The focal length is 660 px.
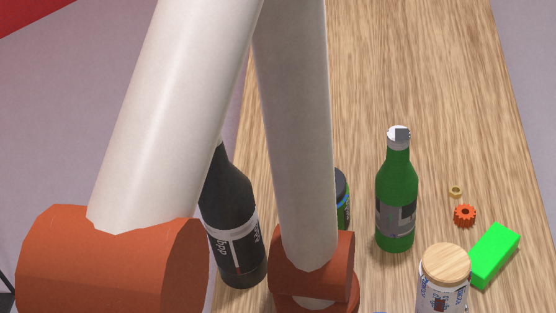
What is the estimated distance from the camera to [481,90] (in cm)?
122.6

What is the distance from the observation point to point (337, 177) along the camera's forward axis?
0.99 meters

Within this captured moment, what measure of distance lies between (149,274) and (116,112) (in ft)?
6.91

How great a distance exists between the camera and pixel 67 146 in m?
2.35

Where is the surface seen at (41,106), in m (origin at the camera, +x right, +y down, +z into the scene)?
(-0.902, -0.191, 2.512)

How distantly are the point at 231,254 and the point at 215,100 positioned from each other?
1.633 ft

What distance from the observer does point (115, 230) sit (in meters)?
0.43

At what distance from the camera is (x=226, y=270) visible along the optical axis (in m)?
0.96

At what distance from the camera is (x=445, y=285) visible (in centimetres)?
80.6

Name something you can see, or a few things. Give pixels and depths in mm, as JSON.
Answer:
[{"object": "bottle", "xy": [396, 194], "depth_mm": 902}, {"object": "block", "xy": [491, 253], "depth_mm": 950}, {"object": "nut", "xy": [455, 189], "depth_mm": 1069}]

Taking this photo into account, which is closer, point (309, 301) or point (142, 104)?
point (142, 104)

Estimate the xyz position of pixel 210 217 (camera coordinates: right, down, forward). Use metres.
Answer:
(-0.089, 0.081, 0.868)

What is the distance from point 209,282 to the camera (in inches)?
74.65

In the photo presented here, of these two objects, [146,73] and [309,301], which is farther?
[309,301]

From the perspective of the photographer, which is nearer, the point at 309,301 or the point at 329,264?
the point at 329,264

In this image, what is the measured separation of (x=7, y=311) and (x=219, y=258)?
120.9cm

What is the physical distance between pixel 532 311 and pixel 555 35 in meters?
1.83

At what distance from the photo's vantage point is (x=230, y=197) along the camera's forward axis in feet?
2.78
